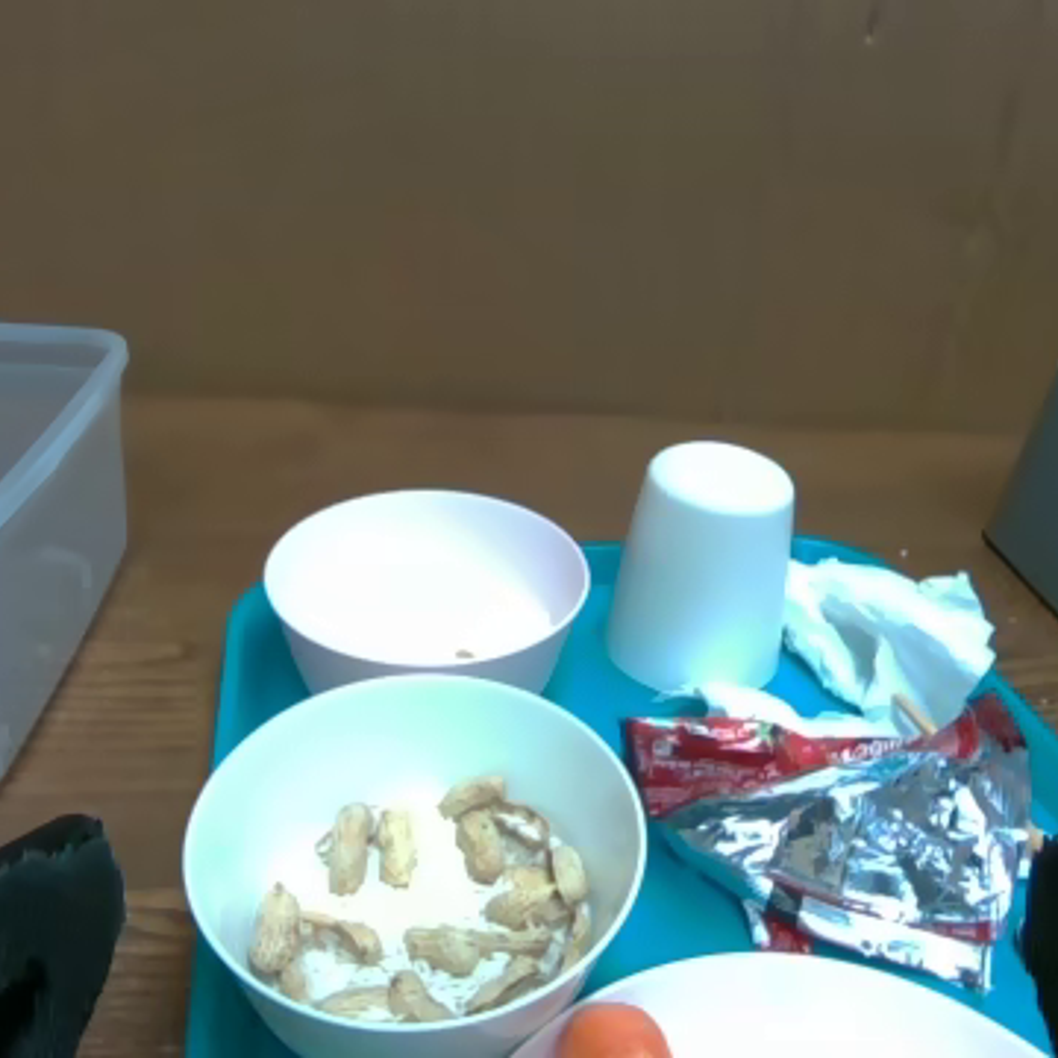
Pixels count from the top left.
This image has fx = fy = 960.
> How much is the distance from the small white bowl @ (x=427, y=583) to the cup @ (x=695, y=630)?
~4.5 inches
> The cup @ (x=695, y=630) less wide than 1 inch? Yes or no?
no
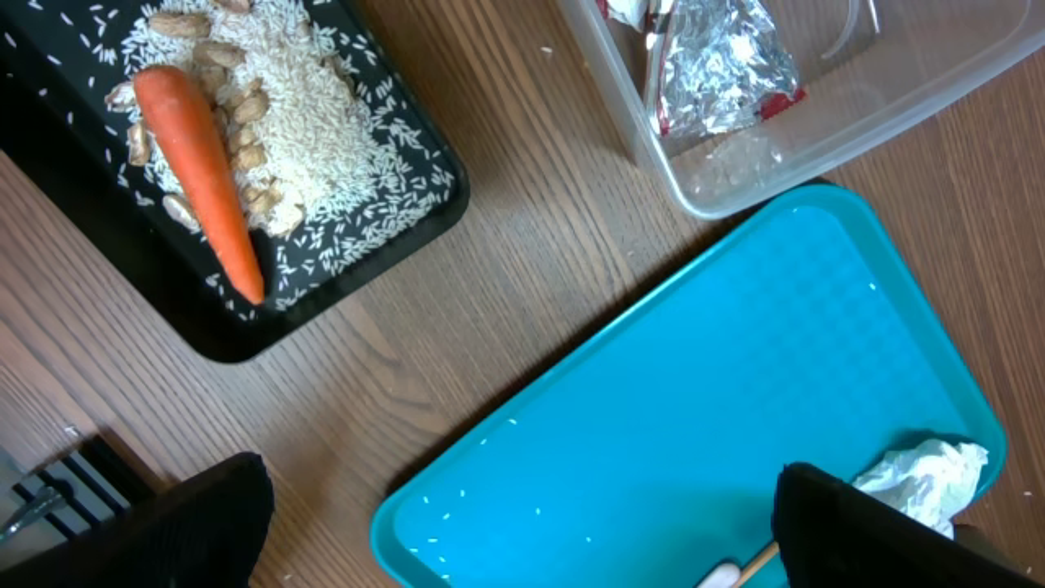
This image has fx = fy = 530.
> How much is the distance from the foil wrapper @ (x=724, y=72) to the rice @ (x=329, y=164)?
~8.9 inches
